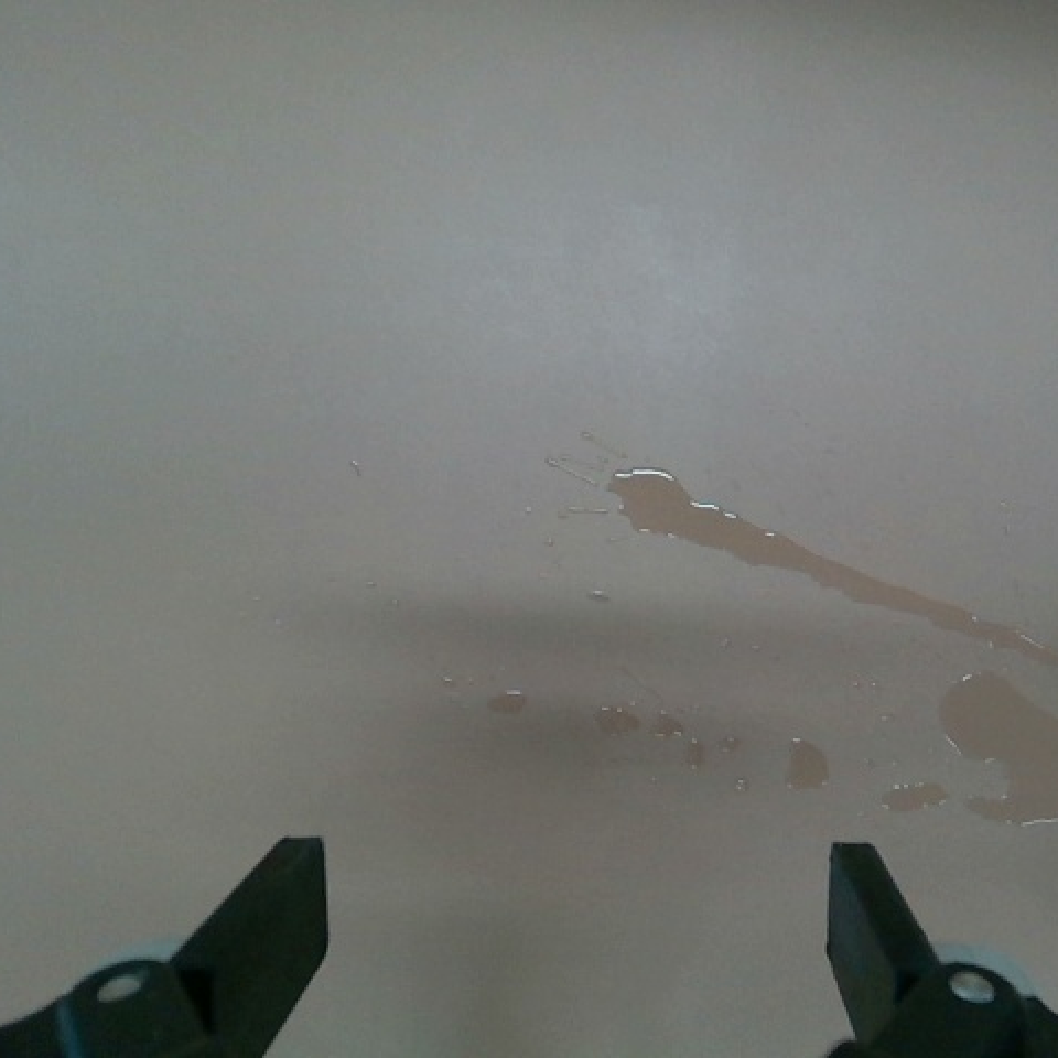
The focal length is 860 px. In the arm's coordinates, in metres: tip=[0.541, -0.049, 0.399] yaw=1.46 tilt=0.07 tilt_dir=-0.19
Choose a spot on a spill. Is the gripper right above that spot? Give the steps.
Spill: pixel (849, 587)
Where the gripper would land: (622, 537)
Error right in the picture ≈ 0.150 m
Error up in the picture ≈ -0.038 m
Picture right, in the arm's axes = (cos(yaw), sin(yaw)) = (cos(1.46), sin(1.46)) = (0.111, 0.994)
Picture up, in the arm's axes = (-sin(yaw), cos(yaw)) = (-0.994, 0.111)
Move = error right · picture right + error up · picture up = 0.150 · (0.111, 0.994) + (-0.038) · (-0.994, 0.111) = (0.054, 0.145) m
Target = tip + move = (0.541, -0.049) + (0.054, 0.145) = (0.595, 0.096) m
Length of the move = √(0.054² + 0.145²) = 0.155 m
Lined up (within 0.02 m)? 0.155 ≥ 0.02, so no
